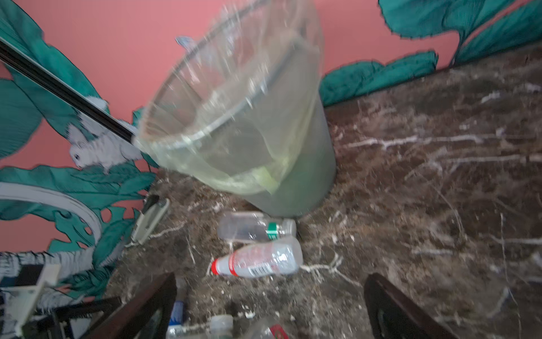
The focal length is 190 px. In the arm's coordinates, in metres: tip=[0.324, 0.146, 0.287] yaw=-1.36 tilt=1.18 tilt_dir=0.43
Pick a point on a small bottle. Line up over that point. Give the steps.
Small bottle: at (257, 260)
Spot straight below the gripper: (352, 315)
Error right in the image ≈ -0.134 m
Error up in the image ≈ 0.077 m
Image right, in the arm's axes = (cos(yaw), sin(yaw)) = (cos(-1.36), sin(-1.36)) = (0.209, -0.978)
Image up, in the arm's axes = (-sin(yaw), cos(yaw)) = (0.978, 0.209)
Move = error right · image right + error up · image up = -0.134 · (0.209, -0.978) + 0.077 · (0.978, 0.209) = (0.047, 0.147) m
Target = tip + move = (0.324, 0.146) + (0.047, 0.147) = (0.371, 0.293) m
Distance to move = √(0.047² + 0.147²) = 0.154 m
Already lined up (within 0.02 m)? 0.154 ≥ 0.02, so no
